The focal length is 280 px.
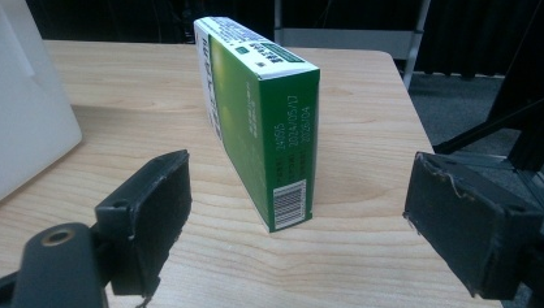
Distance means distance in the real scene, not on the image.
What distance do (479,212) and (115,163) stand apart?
0.232 metres

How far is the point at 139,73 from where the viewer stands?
396 mm

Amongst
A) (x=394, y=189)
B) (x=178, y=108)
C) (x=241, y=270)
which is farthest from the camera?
(x=178, y=108)

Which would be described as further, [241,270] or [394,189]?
[394,189]

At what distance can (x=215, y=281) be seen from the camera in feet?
0.455

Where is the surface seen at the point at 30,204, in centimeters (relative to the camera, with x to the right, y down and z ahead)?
(-15.9, 3.3, 18.4)

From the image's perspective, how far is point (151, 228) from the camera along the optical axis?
0.071m

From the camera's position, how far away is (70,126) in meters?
0.226

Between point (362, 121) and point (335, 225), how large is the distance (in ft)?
0.442

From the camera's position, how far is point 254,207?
7.04 inches

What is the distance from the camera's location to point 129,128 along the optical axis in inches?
10.47

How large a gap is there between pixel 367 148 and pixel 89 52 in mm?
511

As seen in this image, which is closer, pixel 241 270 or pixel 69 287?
pixel 69 287

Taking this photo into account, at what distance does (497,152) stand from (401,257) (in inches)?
55.77

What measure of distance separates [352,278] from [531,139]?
128.1 cm

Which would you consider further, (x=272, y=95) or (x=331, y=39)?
(x=331, y=39)

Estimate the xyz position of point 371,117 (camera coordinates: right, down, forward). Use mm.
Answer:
(96, -35, 274)

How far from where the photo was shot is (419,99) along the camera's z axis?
5.822ft

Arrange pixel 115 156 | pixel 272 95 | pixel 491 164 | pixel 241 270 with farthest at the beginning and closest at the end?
1. pixel 491 164
2. pixel 115 156
3. pixel 241 270
4. pixel 272 95

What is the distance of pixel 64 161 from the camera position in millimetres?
223

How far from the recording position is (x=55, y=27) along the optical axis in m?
1.742

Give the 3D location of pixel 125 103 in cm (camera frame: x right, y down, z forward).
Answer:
(-16.3, -5.6, 31.2)

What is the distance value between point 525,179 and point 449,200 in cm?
133.6
